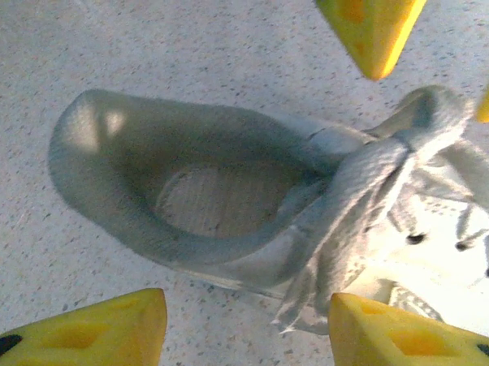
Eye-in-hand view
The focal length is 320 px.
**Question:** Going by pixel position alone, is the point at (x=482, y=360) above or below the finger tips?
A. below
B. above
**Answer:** A

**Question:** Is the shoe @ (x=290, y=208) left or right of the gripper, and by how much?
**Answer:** Right by 1.2 centimetres.

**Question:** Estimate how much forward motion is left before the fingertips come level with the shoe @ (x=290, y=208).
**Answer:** 1.3 centimetres.

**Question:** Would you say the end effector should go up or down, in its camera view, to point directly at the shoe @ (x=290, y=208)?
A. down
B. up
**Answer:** B

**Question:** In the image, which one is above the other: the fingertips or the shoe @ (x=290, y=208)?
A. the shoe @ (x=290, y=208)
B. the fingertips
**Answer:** A

